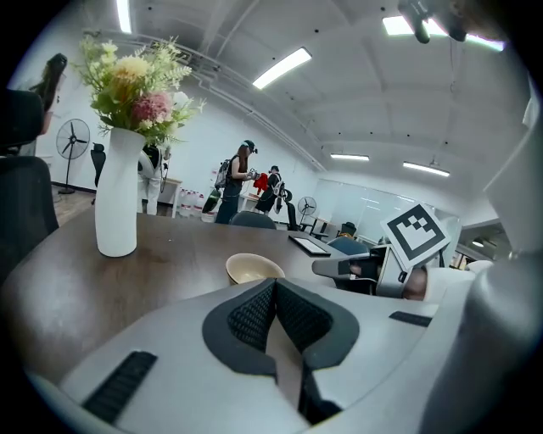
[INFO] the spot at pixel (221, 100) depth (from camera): 227.4 centimetres
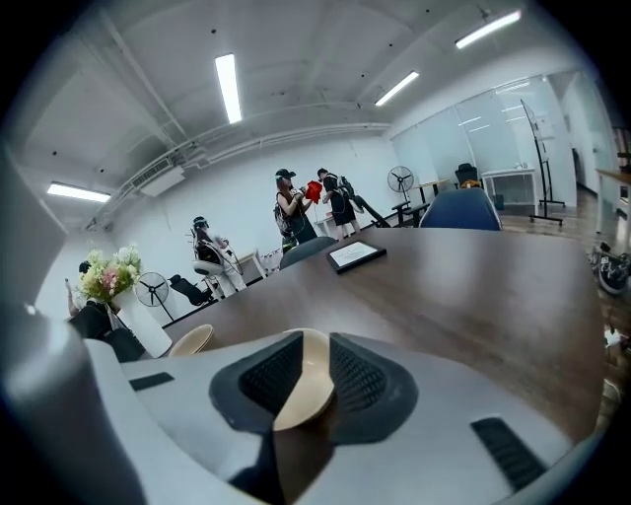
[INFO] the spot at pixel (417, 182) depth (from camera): 335.3 centimetres
